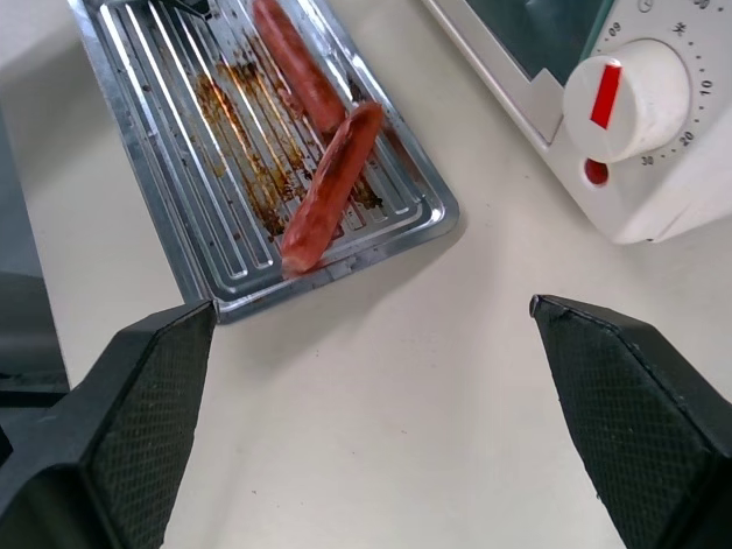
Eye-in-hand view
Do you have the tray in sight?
Yes.
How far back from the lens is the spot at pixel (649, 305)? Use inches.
8.7 in.
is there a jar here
No.
